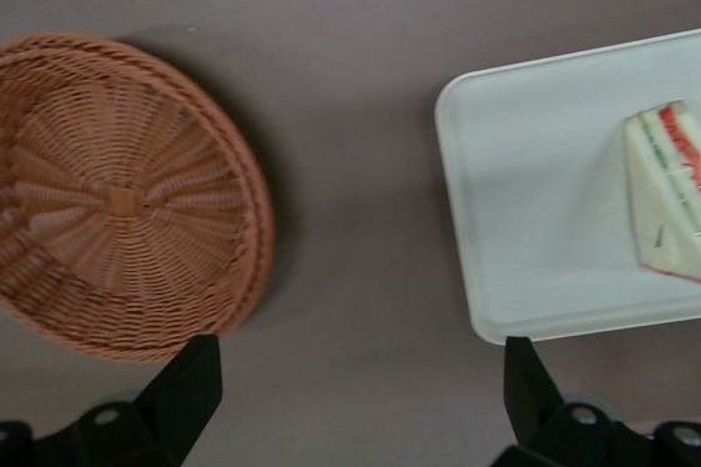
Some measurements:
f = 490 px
1. Do you need to move left to be aligned with the sandwich?
no
2. Robot, how far are your fingertips from the reddish-brown wicker basket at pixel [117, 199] in cm? Leave out the unit.
37.1
3. how far the cream tray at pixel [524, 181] from gripper fingers
(in cm) Leave out the unit.
29.6
4. How far away along the pointing direction is the sandwich from the gripper fingertips in cm? Leave out the unit.
19.7
